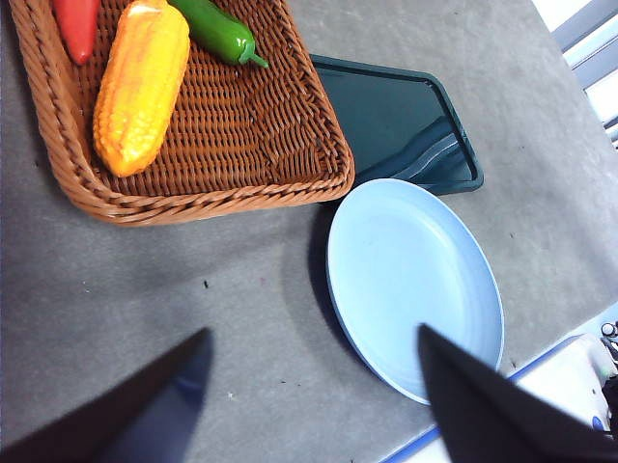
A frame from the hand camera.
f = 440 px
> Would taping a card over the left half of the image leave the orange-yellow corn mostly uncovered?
No.
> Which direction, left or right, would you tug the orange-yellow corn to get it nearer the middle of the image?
Right.
